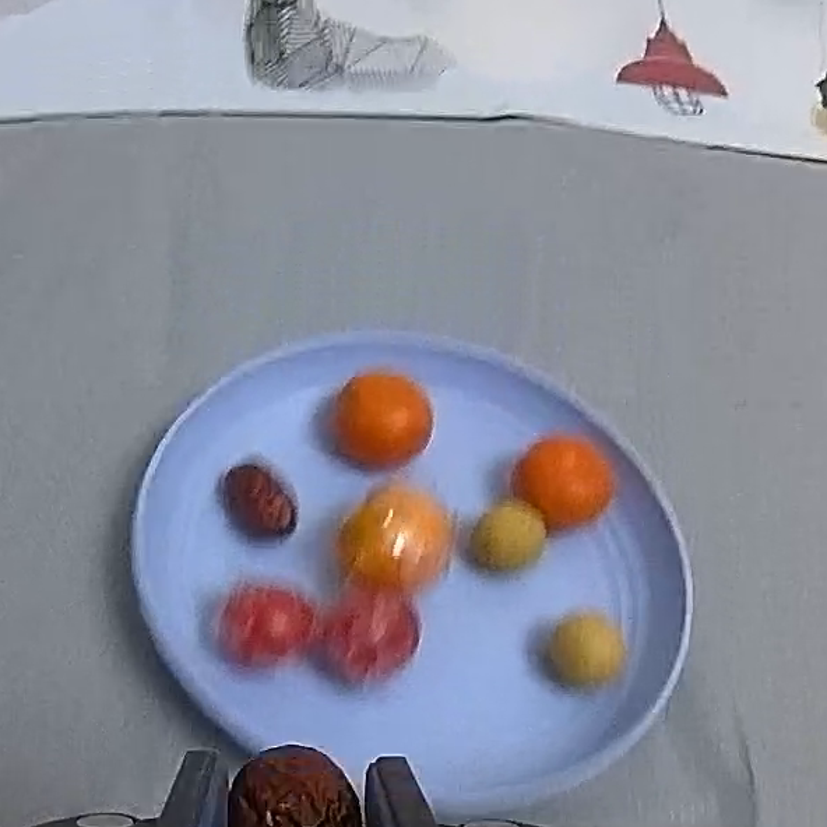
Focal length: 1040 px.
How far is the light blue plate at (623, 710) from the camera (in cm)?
36.8
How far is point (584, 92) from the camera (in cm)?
59.1
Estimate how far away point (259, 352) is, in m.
0.439
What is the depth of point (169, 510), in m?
0.368
